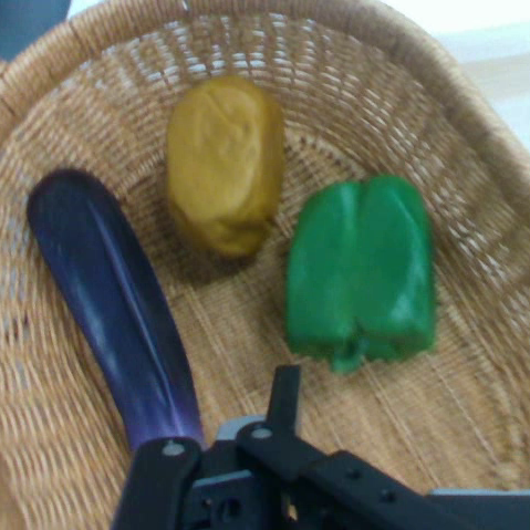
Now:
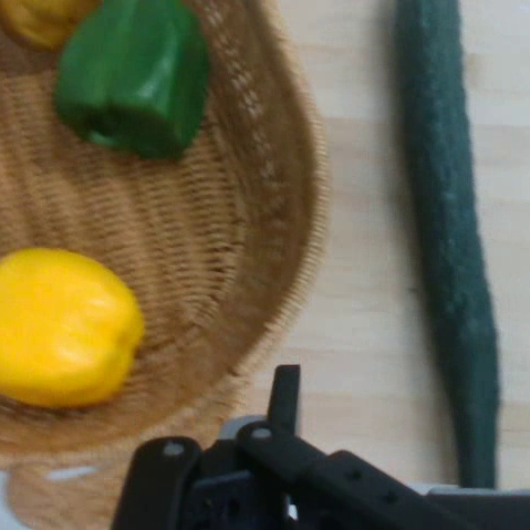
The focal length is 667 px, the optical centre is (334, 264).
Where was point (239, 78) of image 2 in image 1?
[468, 241]
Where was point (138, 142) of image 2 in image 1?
[380, 353]
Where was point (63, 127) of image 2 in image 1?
[271, 338]
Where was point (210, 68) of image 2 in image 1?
[430, 236]
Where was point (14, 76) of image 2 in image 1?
[203, 287]
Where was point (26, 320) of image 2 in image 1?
out of view
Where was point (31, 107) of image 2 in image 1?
[230, 320]
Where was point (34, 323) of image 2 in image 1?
out of view
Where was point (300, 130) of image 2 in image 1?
out of view
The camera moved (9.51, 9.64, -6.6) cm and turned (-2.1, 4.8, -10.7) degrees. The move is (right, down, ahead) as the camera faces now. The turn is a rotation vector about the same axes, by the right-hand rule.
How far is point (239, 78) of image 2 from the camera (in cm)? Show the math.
In image 1: (468, 241)
Lens distortion: small
With the camera's turn undone = (468, 241) rotated by (2.1, -4.8, 10.7) degrees = (415, 237)
Disparity in x = 415 - 239 = 176 px
Pixels from centre = 415 - 334 = 81 px
Depth = (focal length * move right - pixels from centre * move ahead) / disparity = (667 * 9.51 - 81 * (-6.6)) / 176 = (6343.17 - (-534.6)) / 176 = 6877.77 / 176 = 39.1 cm
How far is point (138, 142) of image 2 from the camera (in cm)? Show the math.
In image 1: (380, 353)
Lens distortion: small
With the camera's turn undone = (380, 353) rotated by (2.1, -4.8, 10.7) degrees = (309, 330)
Disparity in y = 330 - 142 = 188 px
Pixels from centre = 330 - 264 = 66 px
Depth = (focal length * move down - pixels from centre * move ahead) / disparity = (667 * 9.64 - 66 * (-6.6)) / 188 = (6429.88 - (-435.6)) / 188 = 6865.48 / 188 = 36.5 cm
